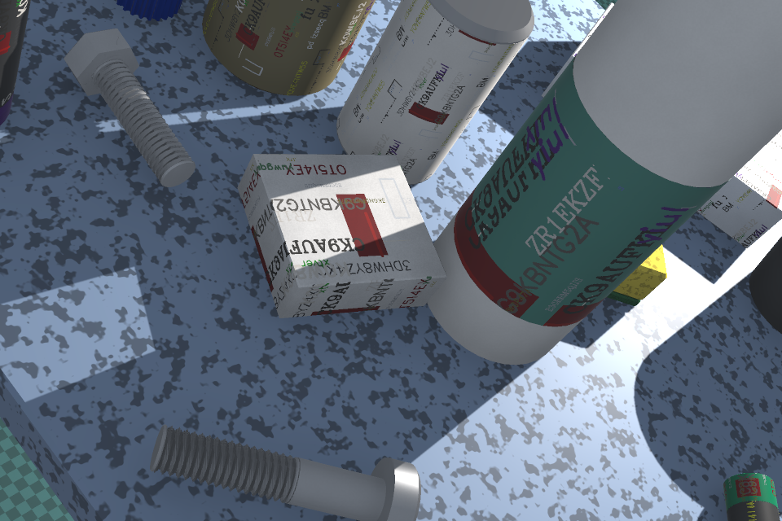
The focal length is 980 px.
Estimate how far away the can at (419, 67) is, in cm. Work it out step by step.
Physical size: about 6.4 cm
Edges: (377, 44), (482, 101)
Size in pixels = sqrt((482 - 377)^2 + (101 - 44)^2) = 119 px
Distance from the camera = focal length * physical size / size in pixels = 980 * 6.4 / 119 = 52.7 cm
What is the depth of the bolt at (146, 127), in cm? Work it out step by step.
Physical size: about 9.0 cm
Edges: (84, 34), (182, 182)
Size in pixels = sqrt((182 - 84)^2 + (182 - 34)^2) = 178 px
Distance from the camera = focal length * physical size / size in pixels = 980 * 9.0 / 178 = 49.6 cm
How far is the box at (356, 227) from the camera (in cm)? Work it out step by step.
Physical size: about 8.9 cm
Edges: (253, 237), (424, 222)
Size in pixels = sqrt((424 - 253)^2 + (237 - 222)^2) = 172 px
Distance from the camera = focal length * physical size / size in pixels = 980 * 8.9 / 172 = 50.7 cm
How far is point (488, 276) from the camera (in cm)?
48.4
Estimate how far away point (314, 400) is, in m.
0.462
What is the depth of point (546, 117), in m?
0.439
